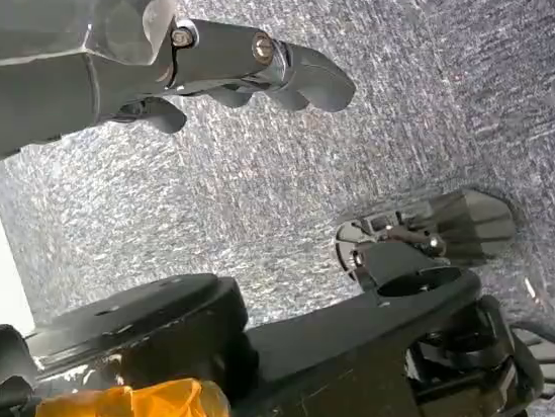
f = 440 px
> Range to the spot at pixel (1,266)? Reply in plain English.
Roughly 90.6cm from the viewpoint.
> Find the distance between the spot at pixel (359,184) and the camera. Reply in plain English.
About 52.9cm from the camera.
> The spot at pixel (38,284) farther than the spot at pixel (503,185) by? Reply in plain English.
46.7cm, approximately.
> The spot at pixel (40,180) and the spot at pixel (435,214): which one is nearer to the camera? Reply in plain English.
The spot at pixel (435,214) is nearer the lens.
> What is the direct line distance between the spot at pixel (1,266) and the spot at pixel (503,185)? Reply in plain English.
95.8cm or so.
